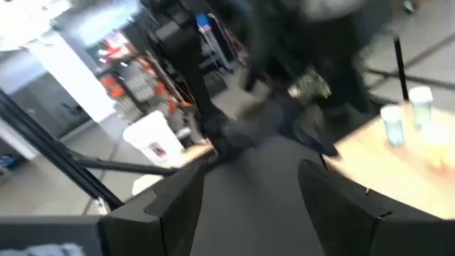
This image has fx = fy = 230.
Judging from the image, the bottle is about 7.0 centimetres long.
